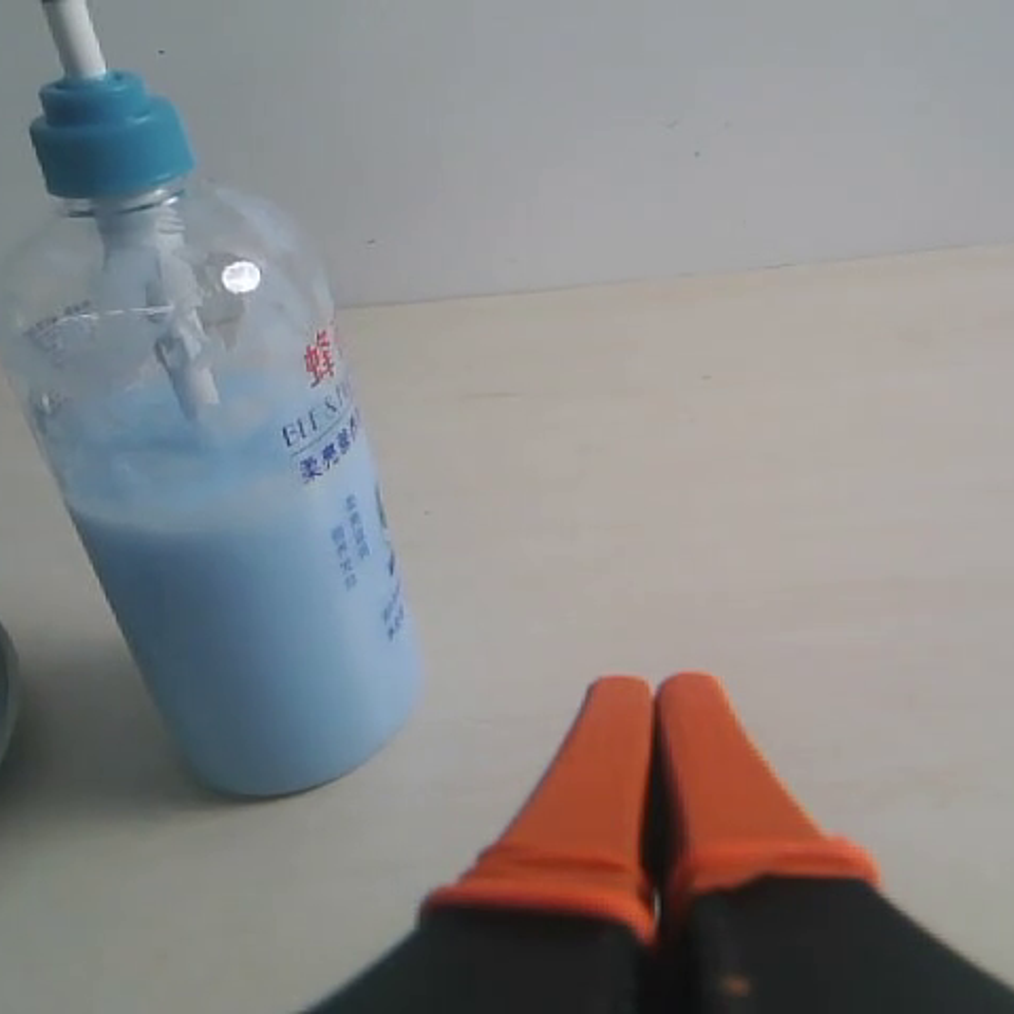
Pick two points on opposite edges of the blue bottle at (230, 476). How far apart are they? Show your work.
Real size ≈ 22.1 cm
Endpoints: (60, 77), (354, 765)
Apparent size = √((354 − 60)² + (765 − 77)²) = 748 px
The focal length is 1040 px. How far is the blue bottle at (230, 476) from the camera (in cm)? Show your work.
Depth = focal length × real size / apparent size = 1040 × 22.1 / 748 = 30.7 cm
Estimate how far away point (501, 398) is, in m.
0.566
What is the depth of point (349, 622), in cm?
32.8
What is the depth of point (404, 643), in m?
0.361
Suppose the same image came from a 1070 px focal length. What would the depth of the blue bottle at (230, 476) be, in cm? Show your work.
Depth = focal length × real size / apparent size = 1070 × 22.1 / 748 = 31.6 cm
